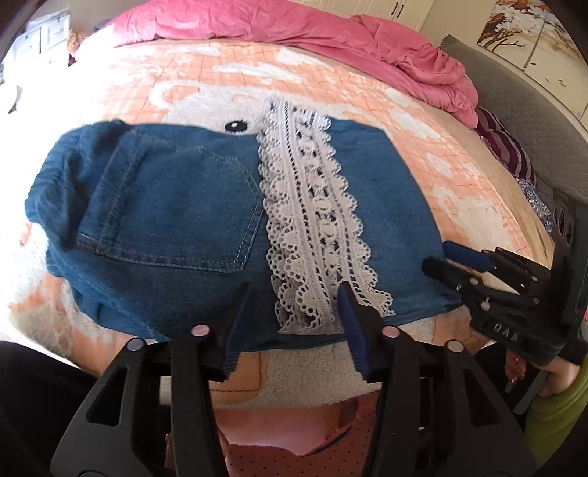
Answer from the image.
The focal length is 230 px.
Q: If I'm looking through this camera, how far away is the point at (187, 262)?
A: Approximately 0.117 m.
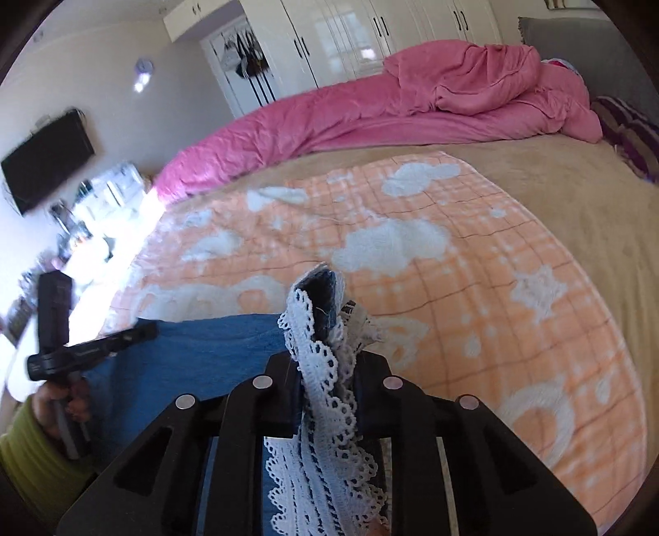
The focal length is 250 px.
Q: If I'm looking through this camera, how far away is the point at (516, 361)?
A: Approximately 0.148 m.
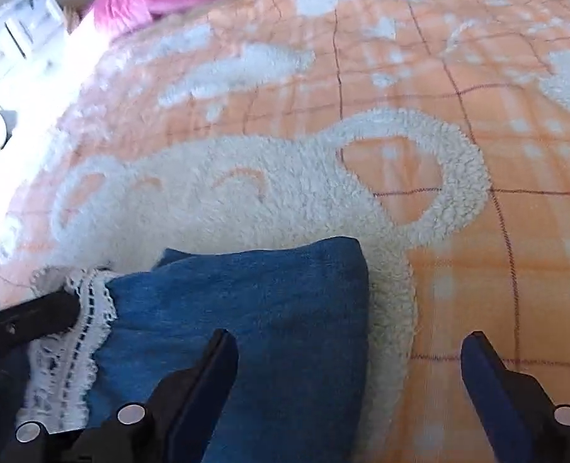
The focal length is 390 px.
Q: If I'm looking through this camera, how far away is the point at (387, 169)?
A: Approximately 0.192 m.
